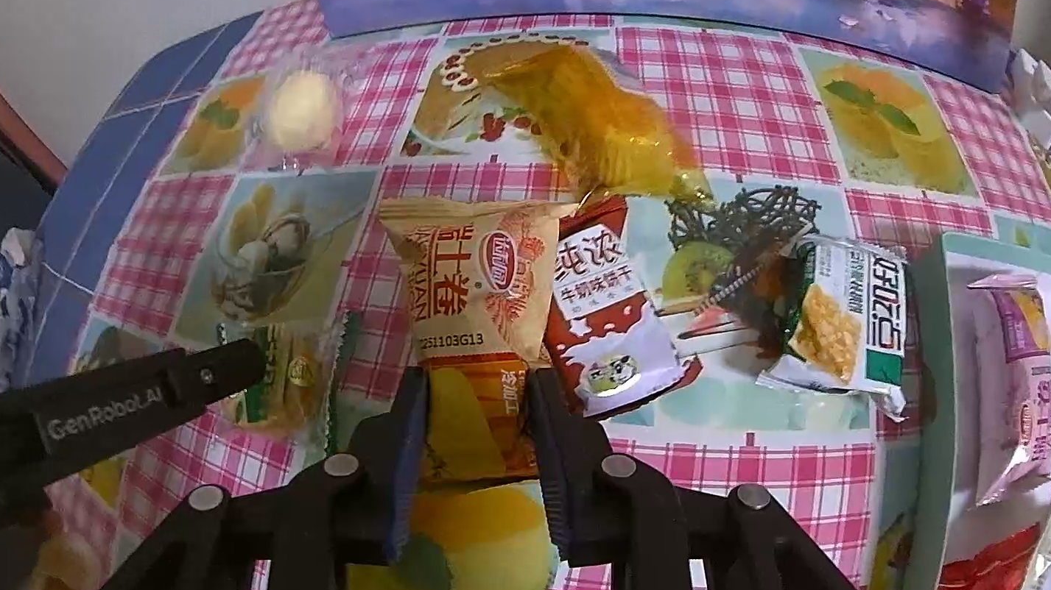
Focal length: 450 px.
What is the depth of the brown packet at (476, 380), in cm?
12.7
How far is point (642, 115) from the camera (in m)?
0.168
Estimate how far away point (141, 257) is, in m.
0.276
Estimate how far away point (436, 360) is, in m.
0.115
